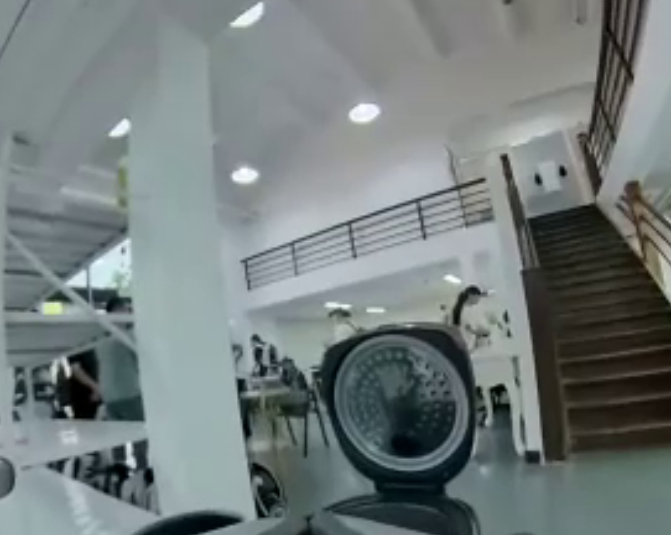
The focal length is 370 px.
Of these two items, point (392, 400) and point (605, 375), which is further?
point (605, 375)

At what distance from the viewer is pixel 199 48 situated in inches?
58.52

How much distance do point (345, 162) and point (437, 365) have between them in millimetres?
6757

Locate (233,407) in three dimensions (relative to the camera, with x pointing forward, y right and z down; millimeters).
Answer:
(1179, -346, 471)

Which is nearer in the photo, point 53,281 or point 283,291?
point 53,281

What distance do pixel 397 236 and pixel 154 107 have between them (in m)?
5.58

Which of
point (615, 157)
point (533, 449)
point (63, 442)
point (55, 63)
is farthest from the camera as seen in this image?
point (615, 157)

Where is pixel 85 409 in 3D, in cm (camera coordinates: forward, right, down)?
(299.1, -243.4, 130.9)

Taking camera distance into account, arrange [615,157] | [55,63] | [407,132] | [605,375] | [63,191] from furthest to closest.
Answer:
[407,132], [615,157], [605,375], [55,63], [63,191]

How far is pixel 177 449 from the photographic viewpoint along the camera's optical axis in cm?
98.7

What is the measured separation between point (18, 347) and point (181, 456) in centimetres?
105.4

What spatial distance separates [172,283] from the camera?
1.12 meters

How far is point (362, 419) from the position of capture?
605mm

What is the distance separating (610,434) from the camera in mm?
2011

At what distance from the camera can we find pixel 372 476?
572 millimetres

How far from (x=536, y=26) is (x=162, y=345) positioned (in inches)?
266.49

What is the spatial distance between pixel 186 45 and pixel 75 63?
2.686 feet

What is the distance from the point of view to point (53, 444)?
3.048 ft

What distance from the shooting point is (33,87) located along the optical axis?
5.624 feet

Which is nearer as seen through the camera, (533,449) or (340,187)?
(533,449)

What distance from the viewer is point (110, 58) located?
1683 mm

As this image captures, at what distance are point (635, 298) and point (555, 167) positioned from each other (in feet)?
10.67

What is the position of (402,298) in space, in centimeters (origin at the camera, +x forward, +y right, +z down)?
(638.7, 115.4, 51.6)
